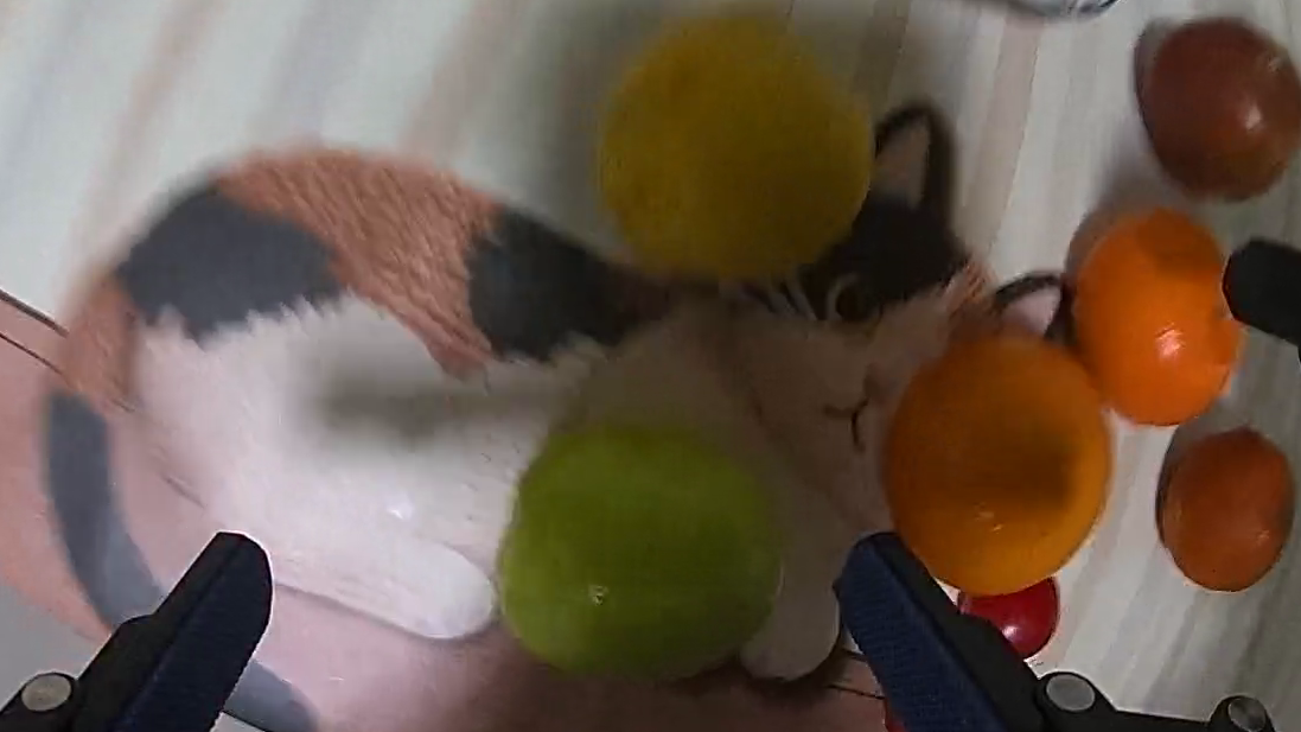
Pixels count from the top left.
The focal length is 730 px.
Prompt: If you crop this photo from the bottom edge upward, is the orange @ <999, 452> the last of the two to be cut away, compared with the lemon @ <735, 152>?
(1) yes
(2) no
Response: 2

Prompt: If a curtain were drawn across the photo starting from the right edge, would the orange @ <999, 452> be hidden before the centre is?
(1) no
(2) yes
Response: 2

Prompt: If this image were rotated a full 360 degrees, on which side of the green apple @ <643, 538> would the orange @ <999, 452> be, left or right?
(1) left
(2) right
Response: 2

